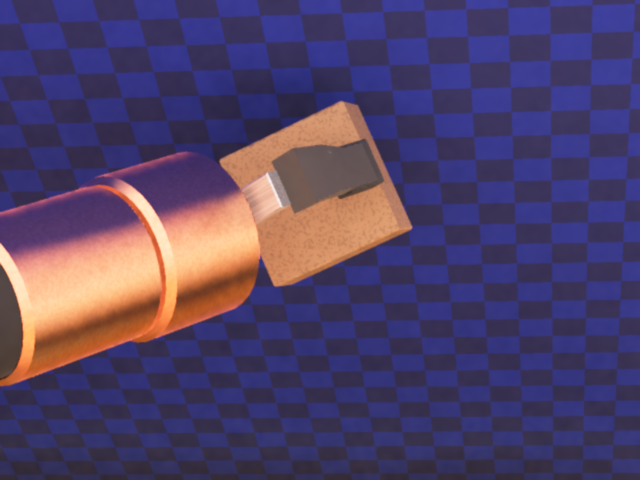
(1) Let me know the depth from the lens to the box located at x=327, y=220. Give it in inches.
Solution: 32.6
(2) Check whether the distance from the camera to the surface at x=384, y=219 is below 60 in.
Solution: yes
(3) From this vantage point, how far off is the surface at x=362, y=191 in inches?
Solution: 31.9
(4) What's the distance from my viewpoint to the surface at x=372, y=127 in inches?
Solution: 34.8
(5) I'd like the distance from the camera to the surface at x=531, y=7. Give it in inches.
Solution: 31.8
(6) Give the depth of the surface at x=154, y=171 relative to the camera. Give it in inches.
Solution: 30.1
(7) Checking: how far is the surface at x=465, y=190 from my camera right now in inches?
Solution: 36.3
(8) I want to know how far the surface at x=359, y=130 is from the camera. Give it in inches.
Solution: 32.7
